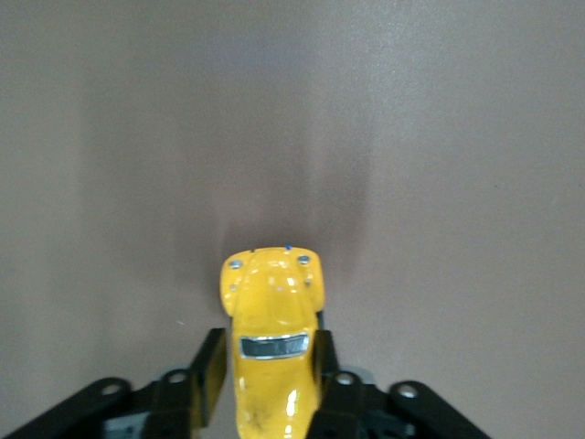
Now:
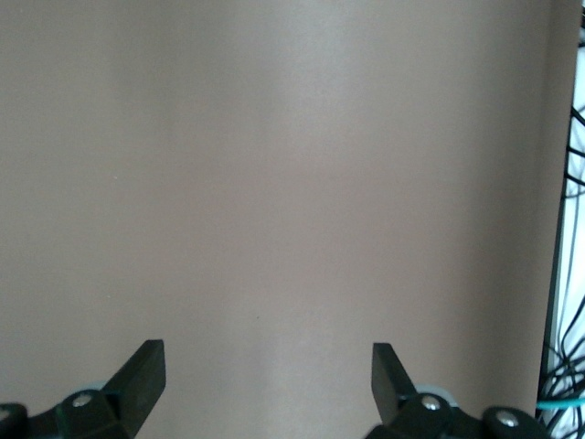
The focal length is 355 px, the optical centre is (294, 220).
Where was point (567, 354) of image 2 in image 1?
out of view
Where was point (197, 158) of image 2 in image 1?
[362, 300]
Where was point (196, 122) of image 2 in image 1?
[366, 220]
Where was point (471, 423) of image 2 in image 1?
on the gripper
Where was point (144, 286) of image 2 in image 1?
out of view
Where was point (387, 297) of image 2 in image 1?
out of view
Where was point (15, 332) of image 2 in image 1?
out of view
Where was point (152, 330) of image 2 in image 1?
out of view
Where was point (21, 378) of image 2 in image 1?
out of view
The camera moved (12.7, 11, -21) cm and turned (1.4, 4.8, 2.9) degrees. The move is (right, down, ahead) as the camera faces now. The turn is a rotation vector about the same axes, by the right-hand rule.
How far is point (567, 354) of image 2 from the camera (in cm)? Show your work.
Match in image 1: out of view, so can't triangulate
Depth ~ 44.4 cm
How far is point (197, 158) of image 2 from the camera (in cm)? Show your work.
Match in image 1: (362, 300)
Lens distortion: small
Corrected for the turn = (362, 300) rotated by (-1.4, -4.8, -2.9) degrees = (336, 305)
Disparity in y = 305 - 158 = 147 px
Pixels from centre = 305 - 220 = 85 px
Depth = (focal length * move down - pixels from centre * move ahead) / disparity = (355 * 11 - 85 * (-21)) / 147 = (3905 - (-1785)) / 147 = 5690 / 147 = 38.7 cm
